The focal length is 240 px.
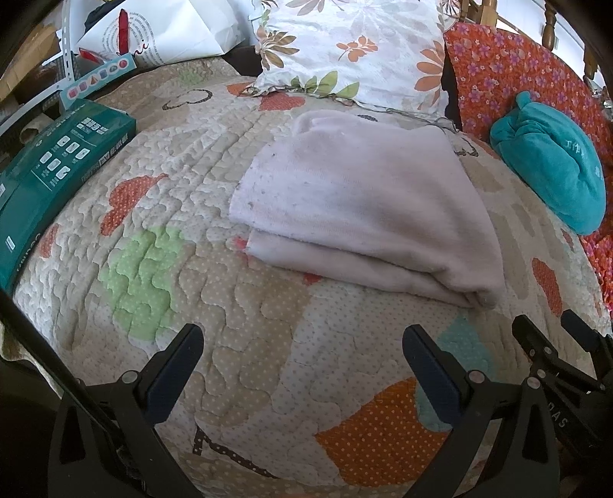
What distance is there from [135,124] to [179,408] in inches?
15.15

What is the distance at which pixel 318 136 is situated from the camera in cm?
19.7

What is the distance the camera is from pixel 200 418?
0.111m

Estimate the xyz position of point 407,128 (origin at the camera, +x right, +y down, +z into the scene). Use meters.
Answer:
(0.184, -0.227, 0.343)

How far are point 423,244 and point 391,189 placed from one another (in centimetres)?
5.0

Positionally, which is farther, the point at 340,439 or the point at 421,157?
the point at 421,157

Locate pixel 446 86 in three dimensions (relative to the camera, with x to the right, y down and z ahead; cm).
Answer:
(33.6, -40.2, 36.6)

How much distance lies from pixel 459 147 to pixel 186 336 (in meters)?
0.488

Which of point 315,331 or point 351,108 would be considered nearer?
point 315,331

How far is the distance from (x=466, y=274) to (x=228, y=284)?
0.174m

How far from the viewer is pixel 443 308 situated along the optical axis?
161mm

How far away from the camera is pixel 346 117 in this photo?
0.891 feet

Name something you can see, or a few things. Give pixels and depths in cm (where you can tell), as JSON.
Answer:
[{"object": "quilt", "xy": [238, 344], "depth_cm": 13.9}, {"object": "floral pillow", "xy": [353, 50]}]

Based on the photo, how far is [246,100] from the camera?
1.179ft

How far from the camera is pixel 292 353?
139mm

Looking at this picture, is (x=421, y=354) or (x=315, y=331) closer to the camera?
(x=421, y=354)

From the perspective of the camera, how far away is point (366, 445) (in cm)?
10.9

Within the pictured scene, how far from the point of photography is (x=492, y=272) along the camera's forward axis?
0.438ft
